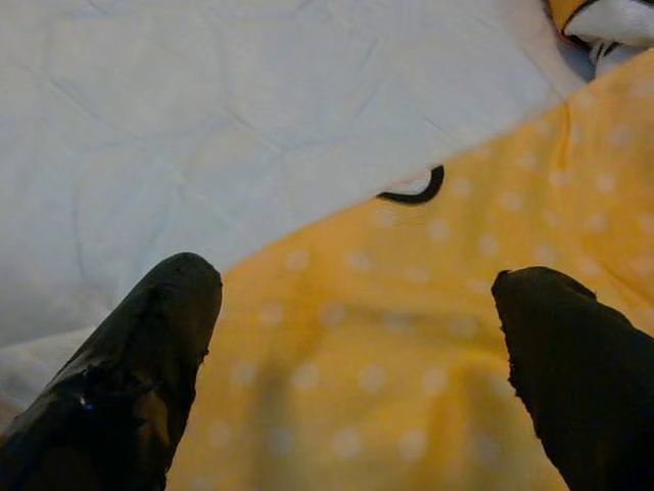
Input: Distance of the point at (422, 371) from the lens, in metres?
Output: About 0.161 metres
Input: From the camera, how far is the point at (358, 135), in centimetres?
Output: About 23.4 centimetres
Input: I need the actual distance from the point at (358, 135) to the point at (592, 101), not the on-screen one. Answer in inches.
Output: About 5.1 inches
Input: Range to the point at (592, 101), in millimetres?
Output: About 228 millimetres
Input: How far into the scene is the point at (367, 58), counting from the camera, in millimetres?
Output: About 268 millimetres
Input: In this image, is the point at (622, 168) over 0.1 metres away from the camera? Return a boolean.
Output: True
